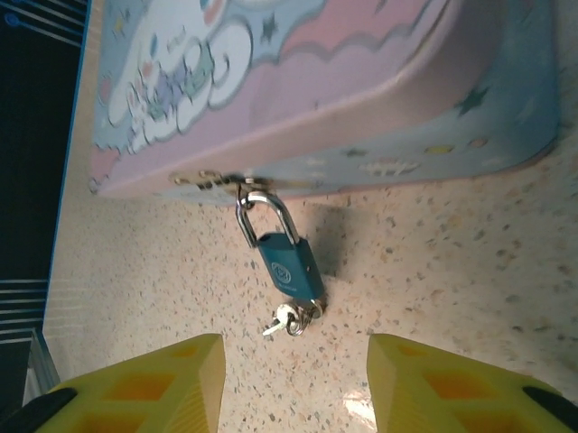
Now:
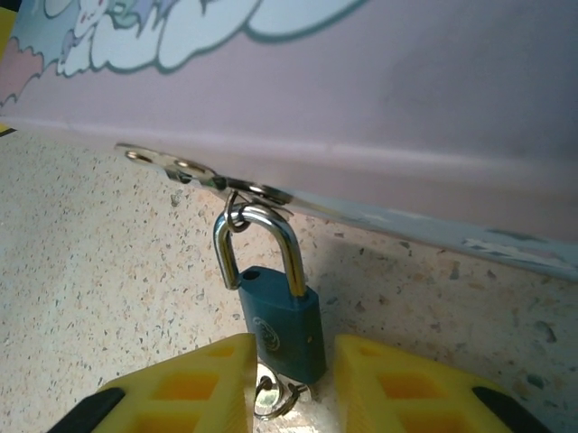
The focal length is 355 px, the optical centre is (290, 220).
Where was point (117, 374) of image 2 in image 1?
[186, 326]
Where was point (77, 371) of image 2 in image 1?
[162, 333]
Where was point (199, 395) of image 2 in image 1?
on the gripper
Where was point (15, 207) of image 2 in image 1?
[100, 237]
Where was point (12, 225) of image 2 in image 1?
[100, 250]
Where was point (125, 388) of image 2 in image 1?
on the gripper
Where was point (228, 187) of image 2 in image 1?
on the gripper
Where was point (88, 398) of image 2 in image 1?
on the gripper
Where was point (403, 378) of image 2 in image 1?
on the gripper
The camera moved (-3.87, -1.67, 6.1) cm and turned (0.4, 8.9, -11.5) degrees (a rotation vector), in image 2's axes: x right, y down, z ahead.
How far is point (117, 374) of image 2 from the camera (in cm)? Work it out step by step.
Match in image 1: (186, 326)
Lens distortion: small
With the camera's turn undone = (186, 326) rotated by (-0.4, -8.9, 11.5) degrees = (102, 306)
Parallax in y = 306 - 374 = -68 px
Pixels from centre = 306 - 220 = 86 px
Depth = (focal length · move down - pixels from centre · move ahead) / parallax = (355 · (-1.67) - 86 · 6.1) / (-68) = (-592.85 - 524.6) / (-68) = -1117.45 / (-68) = 16.4 cm
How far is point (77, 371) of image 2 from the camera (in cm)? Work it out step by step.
Match in image 1: (162, 333)
Lens distortion: small
With the camera's turn undone = (162, 333) rotated by (-0.4, -8.9, 11.5) degrees = (73, 309)
Parallax in y = 309 - 371 = -62 px
Pixels from centre = 309 - 220 = 89 px
Depth = (focal length · move down - pixels from centre · move ahead) / parallax = (355 · (-1.67) - 89 · 6.1) / (-62) = (-592.85 - 542.9) / (-62) = -1135.75 / (-62) = 18.3 cm
